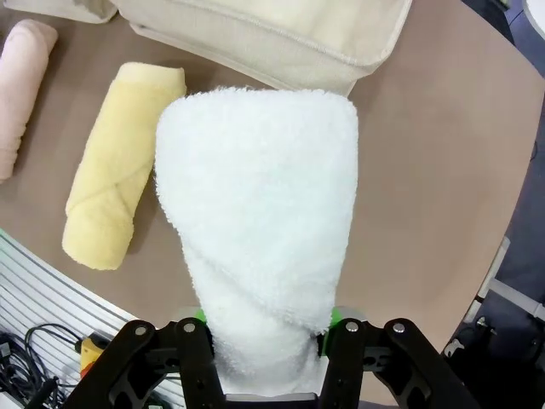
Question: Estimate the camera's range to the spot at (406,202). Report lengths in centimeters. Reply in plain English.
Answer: I'd say 34.6 centimeters.

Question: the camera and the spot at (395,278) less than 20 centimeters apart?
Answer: No.

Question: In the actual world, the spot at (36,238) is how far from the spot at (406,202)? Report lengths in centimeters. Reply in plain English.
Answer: It comes to 48.9 centimeters.

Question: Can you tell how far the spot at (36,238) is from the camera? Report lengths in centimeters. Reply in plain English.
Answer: The camera is 33.7 centimeters from the spot at (36,238).

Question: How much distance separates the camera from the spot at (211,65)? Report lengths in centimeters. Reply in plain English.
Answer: The spot at (211,65) sits about 31.6 centimeters away.

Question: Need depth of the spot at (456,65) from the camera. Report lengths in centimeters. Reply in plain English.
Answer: Around 32.5 centimeters.

